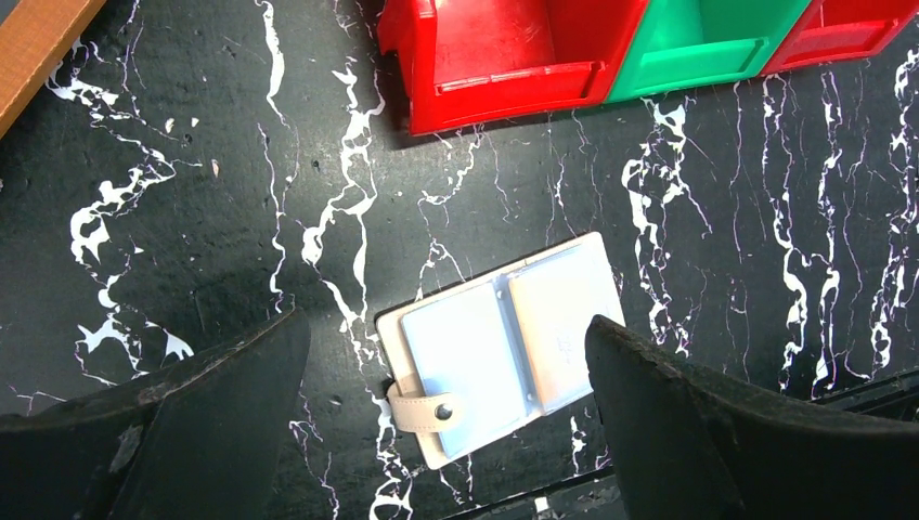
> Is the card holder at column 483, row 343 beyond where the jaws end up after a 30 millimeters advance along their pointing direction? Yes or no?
yes
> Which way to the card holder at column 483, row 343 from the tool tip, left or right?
right
